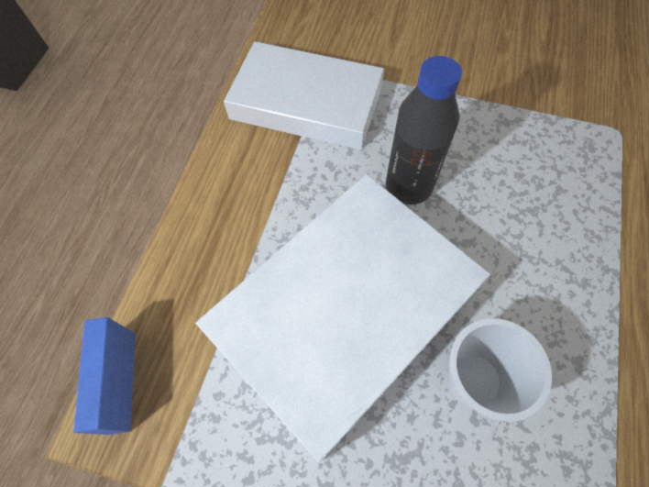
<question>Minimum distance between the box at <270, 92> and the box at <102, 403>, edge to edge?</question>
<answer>0.250 metres</answer>
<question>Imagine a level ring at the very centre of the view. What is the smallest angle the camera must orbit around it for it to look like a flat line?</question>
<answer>65°</answer>
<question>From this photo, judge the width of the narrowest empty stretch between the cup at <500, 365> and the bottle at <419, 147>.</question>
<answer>0.140 metres</answer>
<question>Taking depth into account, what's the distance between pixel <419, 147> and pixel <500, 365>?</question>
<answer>0.194 metres</answer>
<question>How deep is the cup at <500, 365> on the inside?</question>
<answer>0.060 metres</answer>
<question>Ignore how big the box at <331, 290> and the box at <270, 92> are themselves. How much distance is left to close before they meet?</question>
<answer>0.065 metres</answer>
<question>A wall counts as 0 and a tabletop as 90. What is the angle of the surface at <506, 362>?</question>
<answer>11°</answer>
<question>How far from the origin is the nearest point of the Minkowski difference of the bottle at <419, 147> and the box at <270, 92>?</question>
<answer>0.040 metres</answer>
